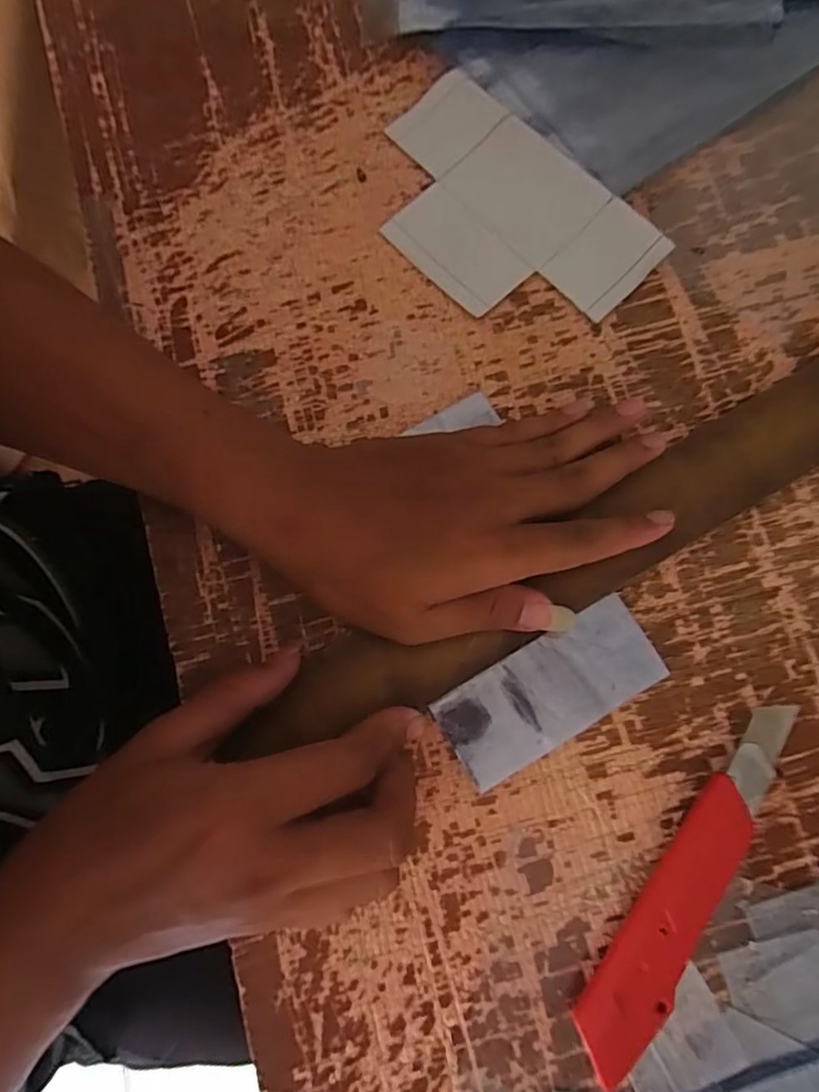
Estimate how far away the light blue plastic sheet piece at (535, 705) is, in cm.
28.1
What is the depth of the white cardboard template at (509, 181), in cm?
33.1
